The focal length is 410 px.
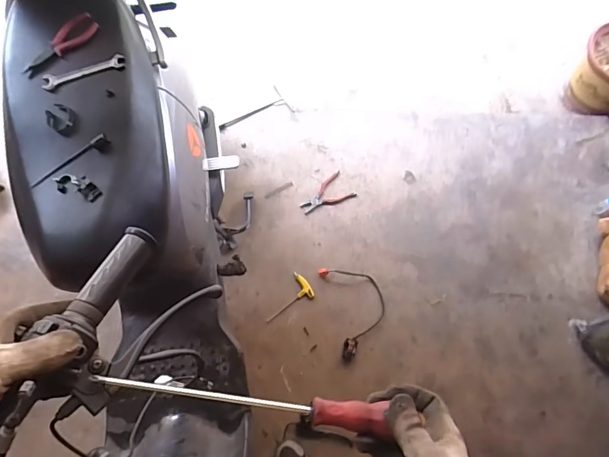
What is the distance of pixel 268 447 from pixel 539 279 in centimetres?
105.0

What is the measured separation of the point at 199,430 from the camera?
993 mm

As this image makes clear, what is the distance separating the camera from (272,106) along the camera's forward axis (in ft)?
5.402

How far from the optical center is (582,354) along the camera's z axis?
136.2 cm

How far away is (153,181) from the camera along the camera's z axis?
2.440 feet

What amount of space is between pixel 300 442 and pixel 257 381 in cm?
22.3

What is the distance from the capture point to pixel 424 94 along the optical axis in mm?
1698

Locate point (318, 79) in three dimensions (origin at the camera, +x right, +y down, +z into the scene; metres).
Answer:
(0.058, -0.649, 1.773)

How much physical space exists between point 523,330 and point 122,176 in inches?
52.19

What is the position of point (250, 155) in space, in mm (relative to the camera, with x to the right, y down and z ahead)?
(-206, -277, 1552)

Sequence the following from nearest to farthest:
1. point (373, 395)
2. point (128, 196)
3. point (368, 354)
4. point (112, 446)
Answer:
1. point (373, 395)
2. point (128, 196)
3. point (112, 446)
4. point (368, 354)

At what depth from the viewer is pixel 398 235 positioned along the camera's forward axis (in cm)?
145.6

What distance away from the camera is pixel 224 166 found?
1182 mm

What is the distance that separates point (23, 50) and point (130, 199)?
1.181 feet

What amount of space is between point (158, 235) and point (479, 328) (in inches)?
44.35

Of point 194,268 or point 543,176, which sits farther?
point 543,176

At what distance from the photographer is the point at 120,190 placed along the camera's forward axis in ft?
2.315

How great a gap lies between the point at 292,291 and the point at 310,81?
93.1 centimetres

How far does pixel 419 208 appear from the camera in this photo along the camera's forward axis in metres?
1.493

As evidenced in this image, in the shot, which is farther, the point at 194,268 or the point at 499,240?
the point at 499,240

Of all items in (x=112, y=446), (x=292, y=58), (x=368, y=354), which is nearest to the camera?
(x=112, y=446)

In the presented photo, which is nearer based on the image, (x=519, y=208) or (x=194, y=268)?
(x=194, y=268)

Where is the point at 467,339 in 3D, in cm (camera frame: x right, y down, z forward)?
(54.7, 37.2, 138.1)
